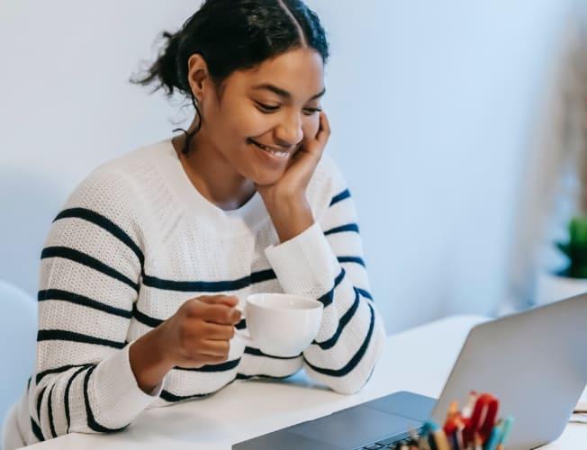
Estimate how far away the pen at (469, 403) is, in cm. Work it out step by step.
Edge pixels: (475, 391), (464, 418)
Physical size across the line of sight ≈ 2.3 cm
Size in pixels = √((475 - 464)² + (418 - 391)²) = 29 px
Focal length ≈ 1350 px
Depth = focal length × physical size / size in pixels = 1350 × 2.3 / 29 = 107.1 cm
